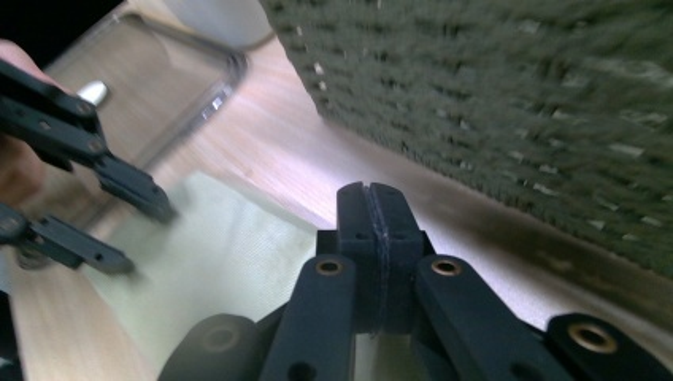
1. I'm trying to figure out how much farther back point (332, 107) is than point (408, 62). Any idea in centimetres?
6.5
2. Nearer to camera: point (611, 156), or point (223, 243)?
point (611, 156)
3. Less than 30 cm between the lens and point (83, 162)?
yes
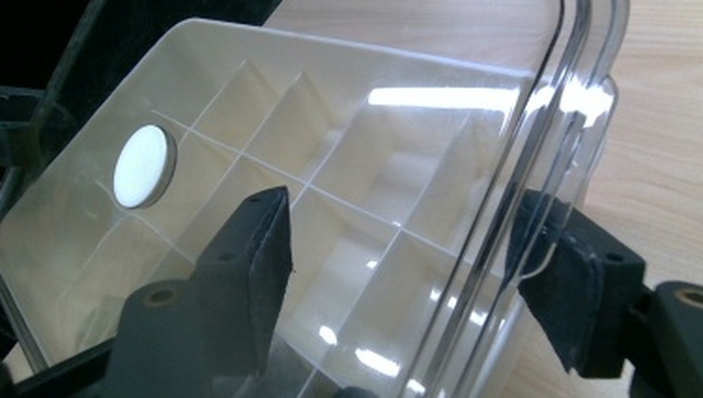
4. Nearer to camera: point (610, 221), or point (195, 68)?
point (610, 221)
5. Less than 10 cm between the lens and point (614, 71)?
no
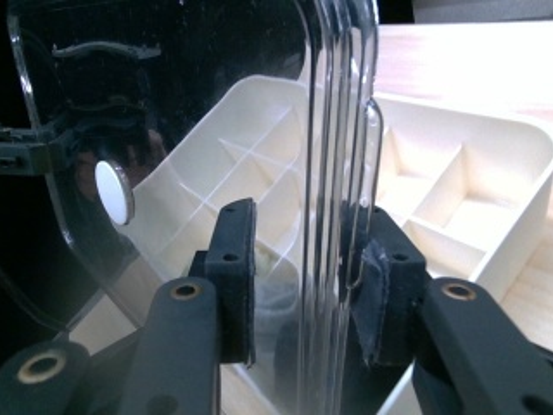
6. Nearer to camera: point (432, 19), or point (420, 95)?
point (420, 95)
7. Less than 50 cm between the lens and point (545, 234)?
yes
